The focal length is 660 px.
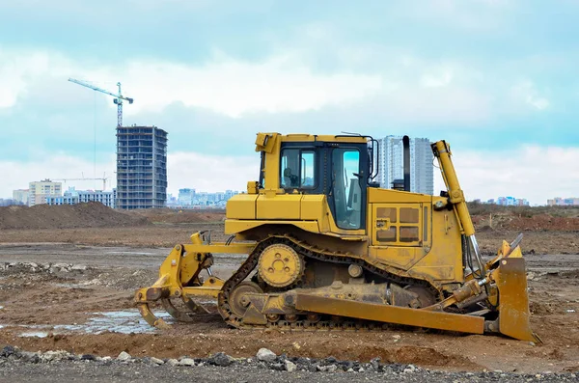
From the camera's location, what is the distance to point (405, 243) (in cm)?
1115

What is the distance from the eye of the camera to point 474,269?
37.2ft

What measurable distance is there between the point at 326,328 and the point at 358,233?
5.40ft

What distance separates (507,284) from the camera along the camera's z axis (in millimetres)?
10156

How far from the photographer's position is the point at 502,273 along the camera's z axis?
10203 millimetres

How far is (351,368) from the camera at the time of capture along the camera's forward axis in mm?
8102

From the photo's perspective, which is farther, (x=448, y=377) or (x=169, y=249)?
(x=169, y=249)

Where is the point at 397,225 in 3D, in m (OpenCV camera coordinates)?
(1.82, 0.57, 11.18)

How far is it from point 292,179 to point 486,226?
32107mm

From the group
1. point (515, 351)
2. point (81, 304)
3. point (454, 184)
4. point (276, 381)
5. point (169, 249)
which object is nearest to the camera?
point (276, 381)

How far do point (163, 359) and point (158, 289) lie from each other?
2.54m

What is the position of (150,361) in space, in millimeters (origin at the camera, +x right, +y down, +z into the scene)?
(-1762, 2146, 8352)

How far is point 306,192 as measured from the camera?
11.1 m

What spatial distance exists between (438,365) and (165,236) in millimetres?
33512

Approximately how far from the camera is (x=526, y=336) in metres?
10.0

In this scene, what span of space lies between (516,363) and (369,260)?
2.94 metres

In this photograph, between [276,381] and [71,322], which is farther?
[71,322]

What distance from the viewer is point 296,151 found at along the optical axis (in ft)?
36.9

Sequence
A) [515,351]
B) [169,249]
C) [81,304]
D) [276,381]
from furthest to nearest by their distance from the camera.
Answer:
[169,249] → [81,304] → [515,351] → [276,381]

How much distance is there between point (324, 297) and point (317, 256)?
28.9 inches

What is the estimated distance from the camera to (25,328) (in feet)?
38.8

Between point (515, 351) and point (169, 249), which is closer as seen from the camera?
point (515, 351)

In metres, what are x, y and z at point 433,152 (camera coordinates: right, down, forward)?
(2.48, -0.66, 11.36)
